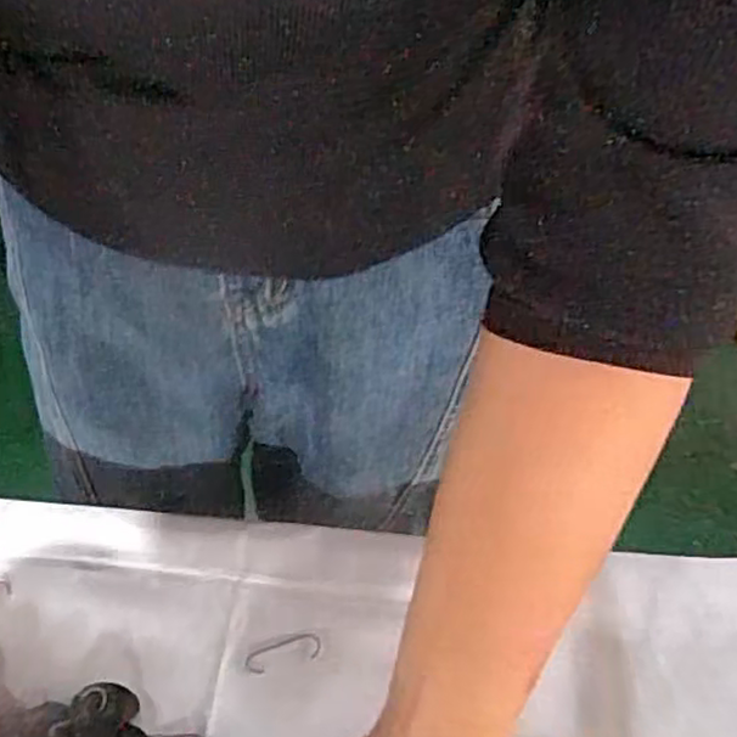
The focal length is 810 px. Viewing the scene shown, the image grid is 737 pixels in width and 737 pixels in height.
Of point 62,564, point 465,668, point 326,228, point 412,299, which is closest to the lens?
point 465,668

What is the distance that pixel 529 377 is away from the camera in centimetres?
30.5

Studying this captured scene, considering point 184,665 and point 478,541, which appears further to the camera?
point 184,665

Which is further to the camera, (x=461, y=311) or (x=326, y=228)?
(x=461, y=311)

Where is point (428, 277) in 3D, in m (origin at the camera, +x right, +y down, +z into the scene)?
(0.027, -0.044, 0.414)

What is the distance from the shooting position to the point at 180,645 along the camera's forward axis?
44.7 cm

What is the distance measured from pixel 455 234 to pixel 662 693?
269 mm

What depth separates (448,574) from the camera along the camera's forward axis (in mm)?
319

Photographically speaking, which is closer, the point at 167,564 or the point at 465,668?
the point at 465,668

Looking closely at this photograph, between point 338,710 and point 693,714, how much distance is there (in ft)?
0.609

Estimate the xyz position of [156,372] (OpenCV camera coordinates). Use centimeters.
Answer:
(-12.2, 0.3, 45.0)

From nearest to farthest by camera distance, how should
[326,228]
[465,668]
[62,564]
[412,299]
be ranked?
[465,668] → [326,228] → [412,299] → [62,564]

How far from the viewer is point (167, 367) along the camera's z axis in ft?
1.457

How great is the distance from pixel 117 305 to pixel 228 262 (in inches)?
3.06

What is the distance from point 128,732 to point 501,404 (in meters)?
0.271

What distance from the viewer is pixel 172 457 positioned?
0.520 m

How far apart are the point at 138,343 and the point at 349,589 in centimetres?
18.6

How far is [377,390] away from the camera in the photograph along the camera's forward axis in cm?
44.9

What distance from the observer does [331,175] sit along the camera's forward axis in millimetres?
377

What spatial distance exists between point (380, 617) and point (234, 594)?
8.5 centimetres

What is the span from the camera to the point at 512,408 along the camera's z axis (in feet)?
1.014

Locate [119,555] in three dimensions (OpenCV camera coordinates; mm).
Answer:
(-153, 115, 476)

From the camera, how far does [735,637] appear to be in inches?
18.81
